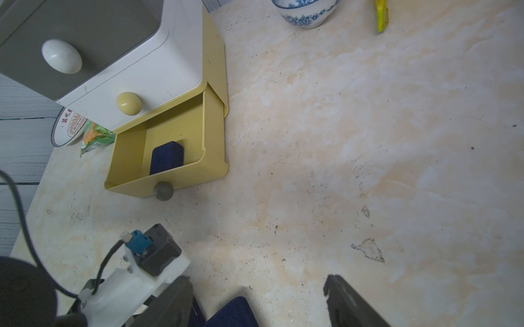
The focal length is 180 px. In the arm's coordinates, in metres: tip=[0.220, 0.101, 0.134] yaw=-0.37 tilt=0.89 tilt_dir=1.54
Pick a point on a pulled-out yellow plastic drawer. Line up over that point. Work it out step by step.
Pulled-out yellow plastic drawer: pixel (190, 124)
Where the gripper would land: (303, 262)
Offset right in the image ≈ -0.192 m
Offset up in the image ≈ 0.214 m
Image right, in the arm's axes = (cos(yaw), sin(yaw)) = (cos(-0.37), sin(-0.37)) = (0.932, -0.362)
Image up, in the arm's axes = (-sin(yaw), cos(yaw)) = (0.362, 0.932)
Move = offset right * image right + offset up * image up = -0.192 * (0.932, -0.362) + 0.214 * (0.362, 0.932) = (-0.101, 0.269) m
Target = tip + move = (0.220, 0.101) + (-0.101, 0.269) = (0.119, 0.370) m
Distance to move = sqrt((-0.101)^2 + 0.269^2) = 0.287 m
Already lined up (within 0.02 m)? 0.287 >= 0.02, so no
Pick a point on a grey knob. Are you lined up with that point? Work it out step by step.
Grey knob: pixel (162, 190)
Where the gripper would land: (303, 262)
Offset right in the image ≈ -0.191 m
Offset up in the image ≈ 0.087 m
Image right, in the arm's axes = (cos(yaw), sin(yaw)) = (cos(-0.37), sin(-0.37)) = (0.932, -0.362)
Image up, in the arm's axes = (-sin(yaw), cos(yaw)) = (0.362, 0.932)
Move = offset right * image right + offset up * image up = -0.191 * (0.932, -0.362) + 0.087 * (0.362, 0.932) = (-0.147, 0.150) m
Target = tip + move = (0.220, 0.101) + (-0.147, 0.150) = (0.073, 0.251) m
Distance to move = sqrt((-0.147)^2 + 0.150^2) = 0.210 m
Lined up (within 0.02 m)? 0.210 >= 0.02, so no
